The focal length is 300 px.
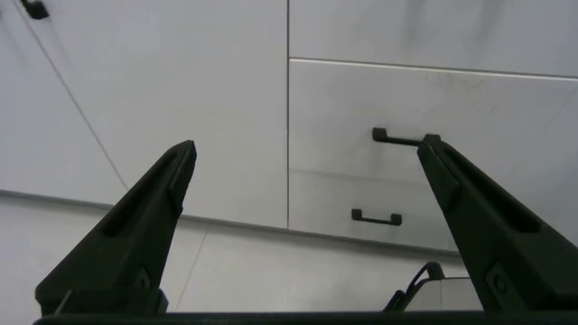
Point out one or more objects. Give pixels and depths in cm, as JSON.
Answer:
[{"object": "drawers", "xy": [361, 99], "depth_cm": 42.1}]

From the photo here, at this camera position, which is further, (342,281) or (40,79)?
(342,281)

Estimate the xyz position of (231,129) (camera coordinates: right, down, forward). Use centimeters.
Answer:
(-9.1, -6.1, 48.9)

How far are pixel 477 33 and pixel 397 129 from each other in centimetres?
15.7

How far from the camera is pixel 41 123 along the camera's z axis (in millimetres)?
533

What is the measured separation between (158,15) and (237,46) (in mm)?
105

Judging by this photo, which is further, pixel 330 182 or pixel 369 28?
pixel 330 182

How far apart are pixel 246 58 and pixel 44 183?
600 mm

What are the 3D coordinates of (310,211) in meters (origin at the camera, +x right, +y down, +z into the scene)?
(0.050, 0.095, 0.623)

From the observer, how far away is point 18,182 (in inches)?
26.92

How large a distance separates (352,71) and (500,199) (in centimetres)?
33.3

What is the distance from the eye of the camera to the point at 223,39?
0.383 m

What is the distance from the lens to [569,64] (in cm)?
35.2

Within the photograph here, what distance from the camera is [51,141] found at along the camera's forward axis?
0.564 m

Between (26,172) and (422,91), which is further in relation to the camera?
(26,172)

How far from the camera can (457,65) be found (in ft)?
1.213

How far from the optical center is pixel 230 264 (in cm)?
74.2

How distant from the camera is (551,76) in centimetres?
36.6
